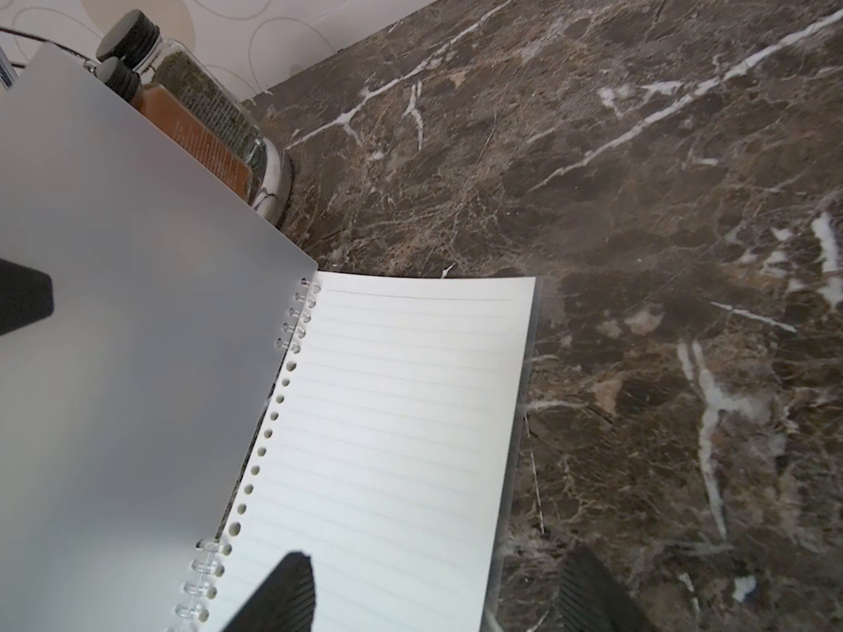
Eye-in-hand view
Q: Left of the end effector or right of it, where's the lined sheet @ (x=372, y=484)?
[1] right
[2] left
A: [2]
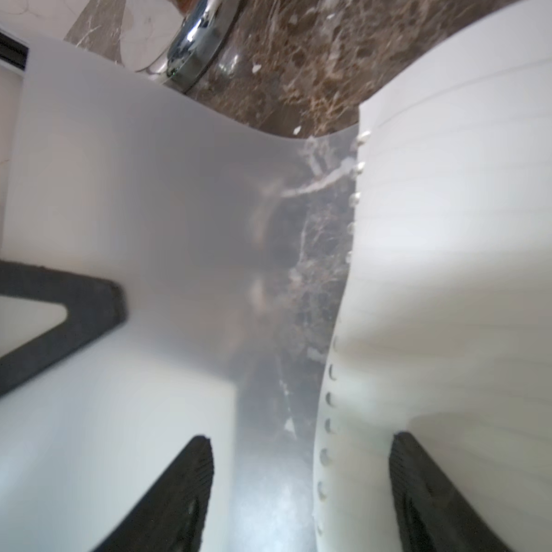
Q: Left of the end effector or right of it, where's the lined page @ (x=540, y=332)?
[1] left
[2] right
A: [2]
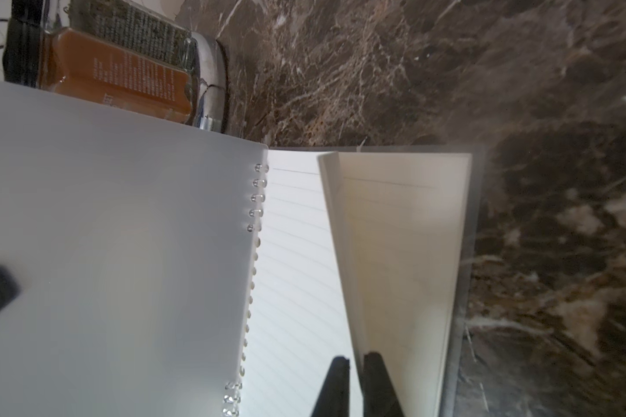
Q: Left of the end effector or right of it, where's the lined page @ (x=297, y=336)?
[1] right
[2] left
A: [2]
